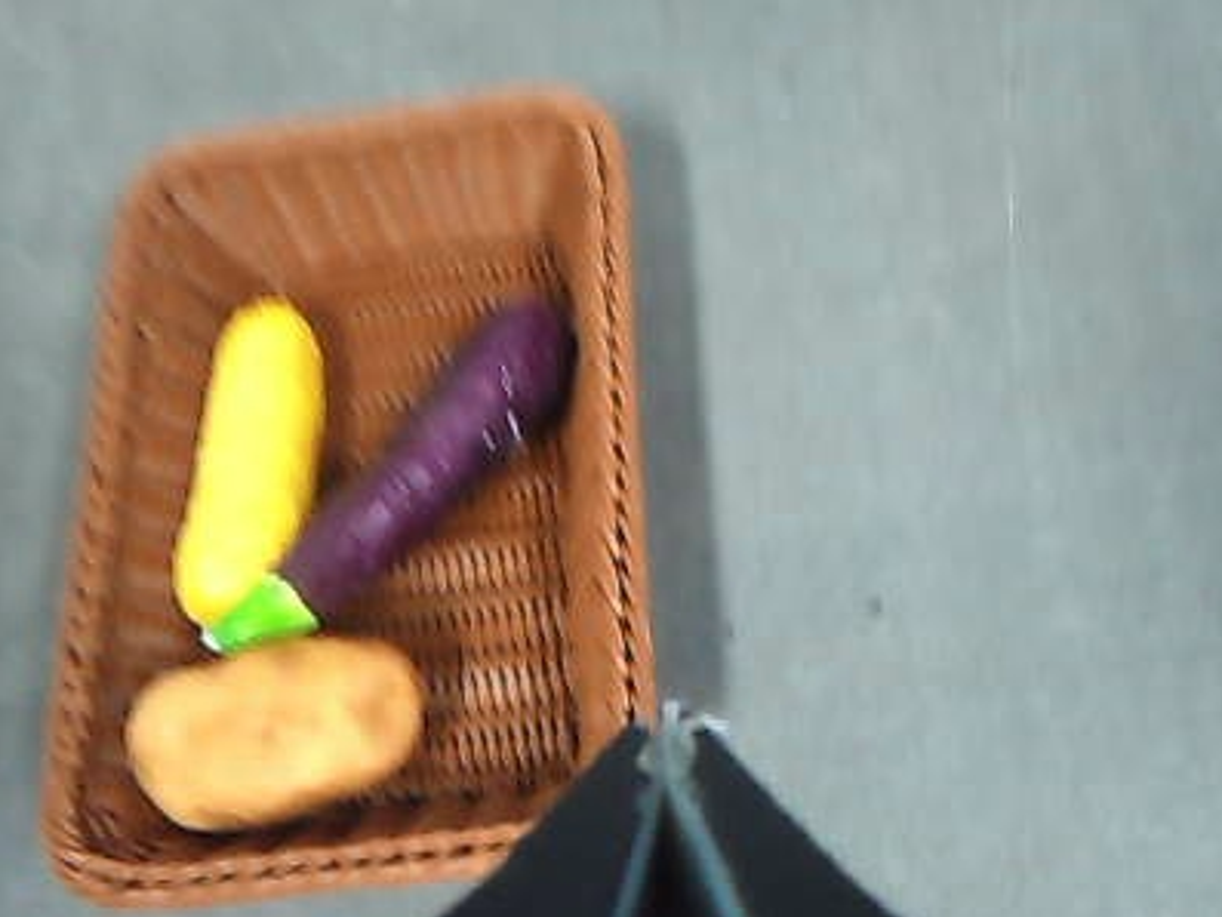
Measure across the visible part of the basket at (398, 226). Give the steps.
True size ~ 18.9 cm
Edges: (79, 513), (638, 483)
Apparent size = sqrt((638 - 79)**2 + (513 - 483)**2) = 560 px
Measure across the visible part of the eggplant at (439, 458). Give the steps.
True size ~ 15.1 cm
Edges: (279, 638), (564, 319)
Apparent size = sqrt((564 - 279)**2 + (638 - 319)**2) = 428 px
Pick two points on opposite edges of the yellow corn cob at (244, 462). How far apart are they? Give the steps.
True size ~ 4.1 cm
Edges: (197, 453), (314, 476)
Apparent size = sqrt((314 - 197)**2 + (476 - 453)**2) = 119 px
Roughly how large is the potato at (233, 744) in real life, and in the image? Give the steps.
True size ~ 8.9 cm
Edges: (133, 770), (419, 696)
Apparent size = sqrt((419 - 133)**2 + (770 - 696)**2) = 295 px
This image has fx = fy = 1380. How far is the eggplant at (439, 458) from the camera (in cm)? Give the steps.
Depth = focal length * true size / apparent size = 1380 * 15.1 / 428 = 48.7 cm
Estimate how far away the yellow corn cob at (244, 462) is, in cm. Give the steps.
Depth = focal length * true size / apparent size = 1380 * 4.1 / 119 = 47.5 cm
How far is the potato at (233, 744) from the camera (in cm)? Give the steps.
Depth = focal length * true size / apparent size = 1380 * 8.9 / 295 = 41.6 cm
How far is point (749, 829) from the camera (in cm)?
10.3
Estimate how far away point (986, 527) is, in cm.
50.0
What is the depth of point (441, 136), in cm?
52.5
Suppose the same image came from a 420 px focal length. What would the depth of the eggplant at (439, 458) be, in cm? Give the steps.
Depth = focal length * true size / apparent size = 420 * 15.1 / 428 = 14.8 cm
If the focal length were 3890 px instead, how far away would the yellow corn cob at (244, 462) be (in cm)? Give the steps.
Depth = focal length * true size / apparent size = 3890 * 4.1 / 119 = 134.0 cm
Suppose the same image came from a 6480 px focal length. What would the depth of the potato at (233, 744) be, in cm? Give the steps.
Depth = focal length * true size / apparent size = 6480 * 8.9 / 295 = 195.5 cm
